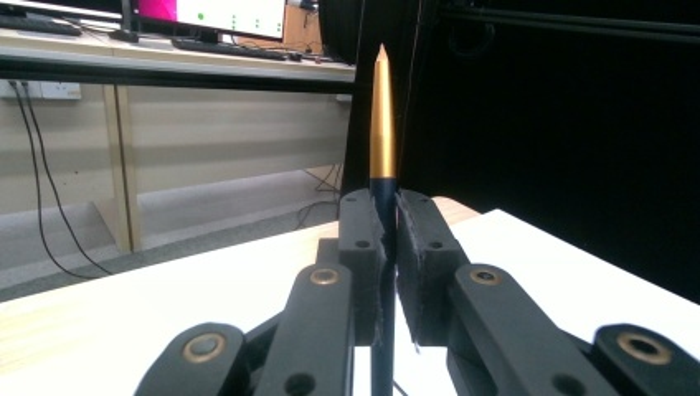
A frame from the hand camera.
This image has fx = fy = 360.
Tell me if pixel 66,190 is nearer to the camera than 70 cm. Write 1 for yes and 0 for no.
0
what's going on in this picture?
a dark gripper is holding a slim pointed object upright over a light tabletop, with a desk, a monitor and some hanging cables in the background.
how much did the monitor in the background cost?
the photo can't tell me what it cost.
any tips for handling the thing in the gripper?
hold it gently but firmly around the middle and keep its pointed end from bumping into anything.
What's the depth of the gold-tipped pen near 380,116 in this frame?
It's about 10.8 cm away.
